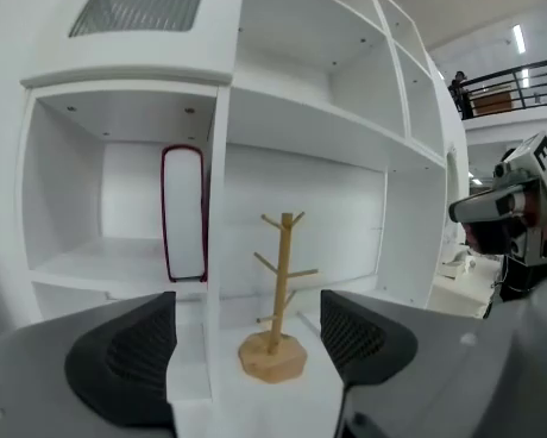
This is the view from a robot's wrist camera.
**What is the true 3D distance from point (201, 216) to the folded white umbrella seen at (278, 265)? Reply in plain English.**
I'd need a view that shows the folded white umbrella, and this one doesn't.

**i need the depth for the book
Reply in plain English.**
I'd estimate 7.0 in.

